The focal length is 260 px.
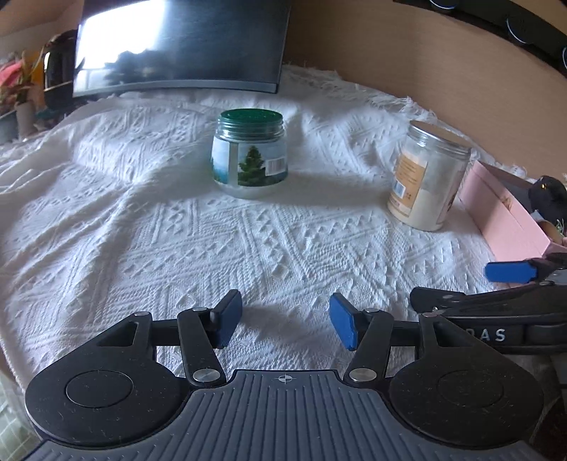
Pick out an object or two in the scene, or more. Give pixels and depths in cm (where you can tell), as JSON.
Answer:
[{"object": "clear lid", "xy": [442, 134]}, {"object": "dark monitor", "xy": [181, 46], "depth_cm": 37.0}, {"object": "green-lidded glass jar", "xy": [250, 153]}, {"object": "wooden wall", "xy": [425, 60], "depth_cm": 33.4}]

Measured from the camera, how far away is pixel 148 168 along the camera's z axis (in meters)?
0.259

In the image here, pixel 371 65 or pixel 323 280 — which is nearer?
pixel 323 280

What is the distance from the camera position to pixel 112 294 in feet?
0.501

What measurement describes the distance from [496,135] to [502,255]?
0.890 feet

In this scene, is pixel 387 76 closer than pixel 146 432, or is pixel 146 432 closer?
pixel 146 432

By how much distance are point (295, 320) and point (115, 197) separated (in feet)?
0.731

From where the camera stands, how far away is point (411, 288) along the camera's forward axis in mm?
189

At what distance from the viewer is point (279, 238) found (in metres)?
0.221

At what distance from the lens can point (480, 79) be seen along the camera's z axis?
0.301 m

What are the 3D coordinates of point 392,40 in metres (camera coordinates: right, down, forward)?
(0.184, -0.335, 0.340)

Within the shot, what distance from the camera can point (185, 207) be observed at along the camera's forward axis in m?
0.242

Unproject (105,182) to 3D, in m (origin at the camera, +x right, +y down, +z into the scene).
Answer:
(-0.224, -0.064, 0.266)

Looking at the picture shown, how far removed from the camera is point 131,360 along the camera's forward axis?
0.061m

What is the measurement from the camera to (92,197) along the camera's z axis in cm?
24.1

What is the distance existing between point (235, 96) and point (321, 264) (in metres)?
0.370

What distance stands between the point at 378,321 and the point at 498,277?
0.571 ft

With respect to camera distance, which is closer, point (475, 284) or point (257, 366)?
point (257, 366)
